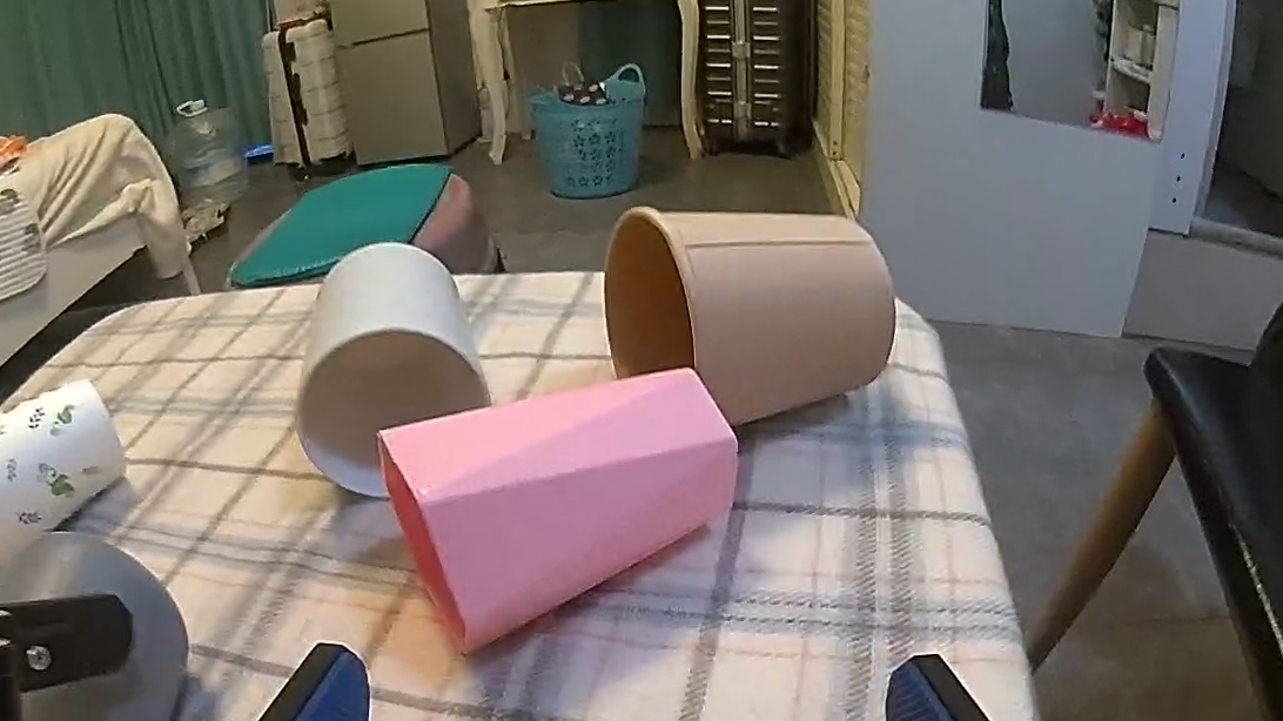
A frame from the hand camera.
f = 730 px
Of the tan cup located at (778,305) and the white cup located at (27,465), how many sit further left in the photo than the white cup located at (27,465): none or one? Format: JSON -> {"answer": "none"}
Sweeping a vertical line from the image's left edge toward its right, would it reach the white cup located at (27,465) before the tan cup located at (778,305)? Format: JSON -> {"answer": "yes"}
